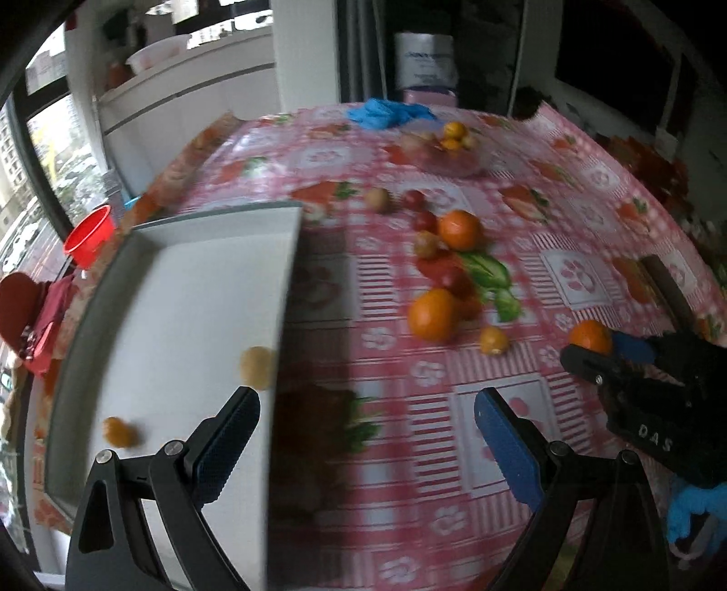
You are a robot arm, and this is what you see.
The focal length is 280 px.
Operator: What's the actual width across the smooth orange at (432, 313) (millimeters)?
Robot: roughly 32 mm
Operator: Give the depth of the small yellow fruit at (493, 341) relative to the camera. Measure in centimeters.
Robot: I'd say 17 cm.
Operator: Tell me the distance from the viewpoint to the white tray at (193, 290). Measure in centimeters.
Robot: 21 cm.
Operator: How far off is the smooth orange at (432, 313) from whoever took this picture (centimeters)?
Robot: Approximately 17 cm.
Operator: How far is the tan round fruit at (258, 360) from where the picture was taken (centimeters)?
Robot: Roughly 15 cm from the viewpoint.
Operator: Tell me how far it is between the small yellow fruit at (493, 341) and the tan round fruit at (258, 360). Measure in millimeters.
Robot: It's about 148 mm.
